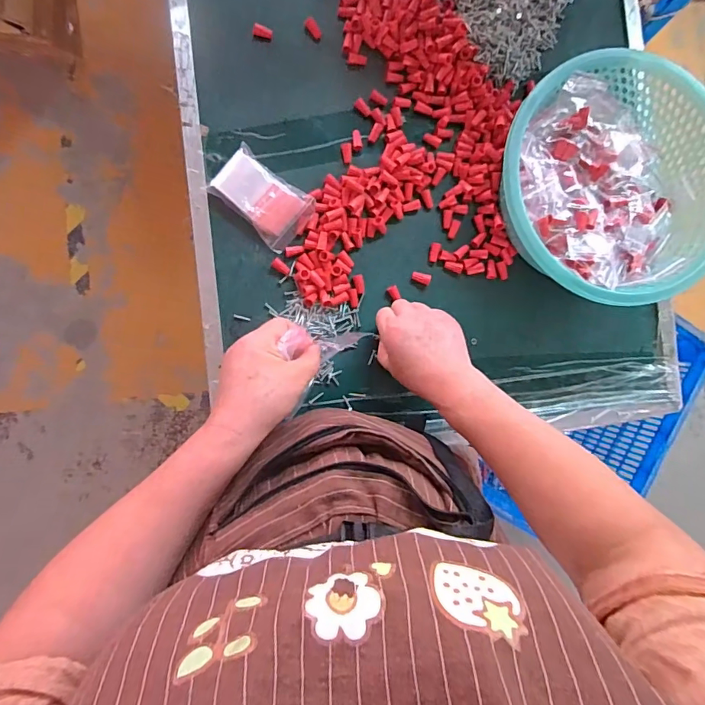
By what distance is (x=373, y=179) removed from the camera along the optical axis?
21.11 inches

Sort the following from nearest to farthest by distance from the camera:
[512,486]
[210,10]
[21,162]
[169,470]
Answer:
[169,470] → [512,486] → [210,10] → [21,162]

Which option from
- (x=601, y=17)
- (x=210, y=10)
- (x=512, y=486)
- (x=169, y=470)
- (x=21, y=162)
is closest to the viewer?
(x=169, y=470)

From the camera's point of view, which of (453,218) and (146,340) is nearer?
(453,218)

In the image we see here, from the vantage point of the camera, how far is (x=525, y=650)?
201 mm

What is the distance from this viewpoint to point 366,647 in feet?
0.650

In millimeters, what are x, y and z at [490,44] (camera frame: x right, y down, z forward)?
(168, -376, 531)

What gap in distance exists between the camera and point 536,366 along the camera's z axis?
596 millimetres

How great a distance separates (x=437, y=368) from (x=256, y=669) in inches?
12.82

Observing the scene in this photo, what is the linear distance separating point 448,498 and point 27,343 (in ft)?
4.078

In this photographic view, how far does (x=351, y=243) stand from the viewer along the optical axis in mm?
542

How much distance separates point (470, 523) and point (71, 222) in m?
1.281

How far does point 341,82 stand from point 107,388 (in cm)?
104.0

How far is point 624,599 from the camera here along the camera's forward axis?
0.977 feet

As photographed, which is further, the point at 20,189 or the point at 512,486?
the point at 20,189

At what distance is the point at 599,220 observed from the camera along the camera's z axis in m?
0.513

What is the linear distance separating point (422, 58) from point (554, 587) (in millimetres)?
558

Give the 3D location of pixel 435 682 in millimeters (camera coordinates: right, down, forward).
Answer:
(32, 124, 185)

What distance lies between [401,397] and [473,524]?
0.232 meters

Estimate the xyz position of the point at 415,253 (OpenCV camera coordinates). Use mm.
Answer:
(78, -125, 559)

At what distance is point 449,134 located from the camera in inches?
22.02

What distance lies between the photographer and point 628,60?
49.4cm
